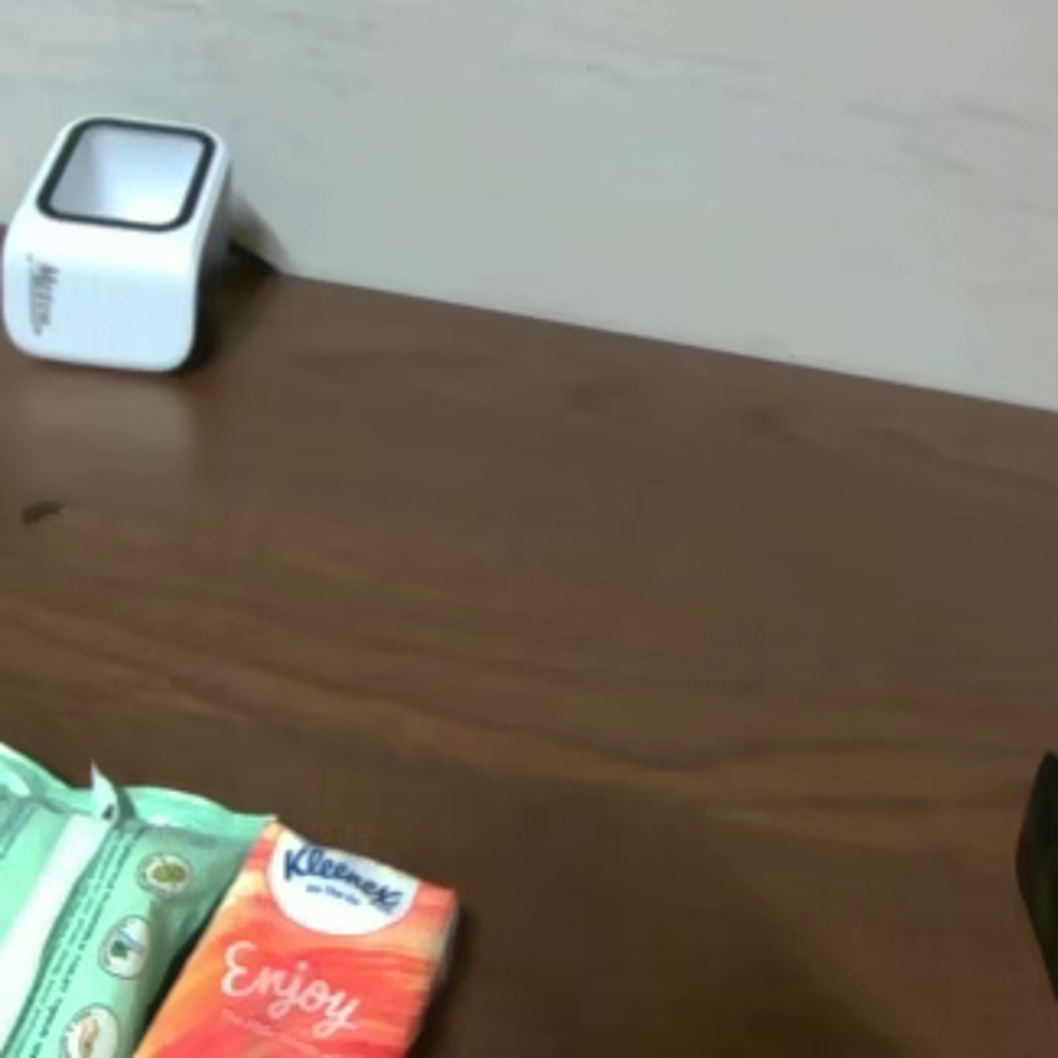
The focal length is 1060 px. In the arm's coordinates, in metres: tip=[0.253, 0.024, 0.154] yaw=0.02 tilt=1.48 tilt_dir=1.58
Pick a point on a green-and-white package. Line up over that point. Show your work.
Green-and-white package: pixel (102, 864)
Going straight down, the gripper lands: below the picture
Offset right in the picture ≈ -0.071 m
Offset up in the picture ≈ 0.094 m
Picture right, in the arm's axes = (cos(yaw), sin(yaw)) = (cos(0.02), sin(0.02)) = (1.000, 0.020)
Picture up, in the arm's axes = (-sin(yaw), cos(yaw)) = (-0.020, 1.000)
Move = offset right × picture right + offset up × picture up = -0.071 × (1.000, 0.020) + 0.094 × (-0.020, 1.000) = (-0.073, 0.093) m
Target = tip + move = (0.253, 0.024) + (-0.073, 0.093) = (0.180, 0.117) m
Distance to move = √((-0.073)² + 0.093²) = 0.118 m
Lined up before the move (within 0.02 m)? 0.118 ≥ 0.02, so no
